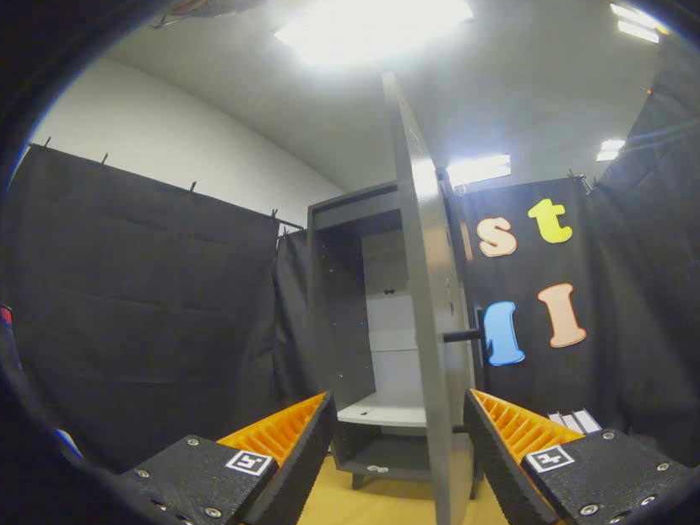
Can you estimate how far the cabinet at x=342, y=300 is from the surface at x=258, y=232?
=> 1000 millimeters
Tell me the distance from the viewpoint to the cabinet at x=342, y=300.
=> 749 millimeters
Which is nearer to us in this shot, the surface at x=504, y=194 or the surface at x=354, y=451?
=> the surface at x=354, y=451
